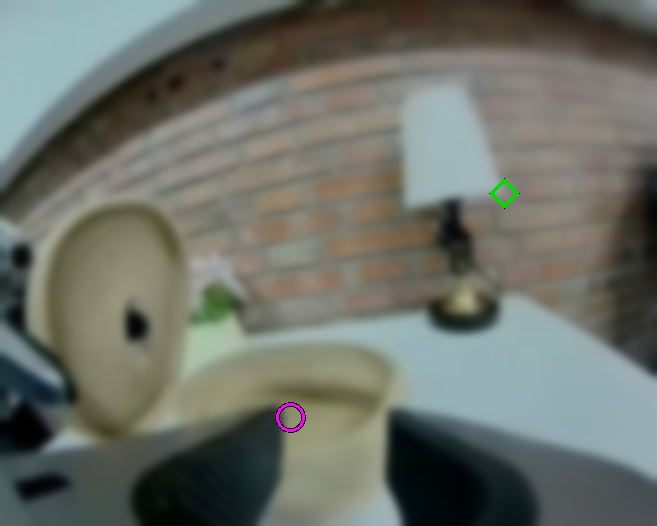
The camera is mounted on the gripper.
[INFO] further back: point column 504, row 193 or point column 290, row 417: point column 504, row 193
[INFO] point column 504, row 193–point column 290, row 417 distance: 56.0 centimetres
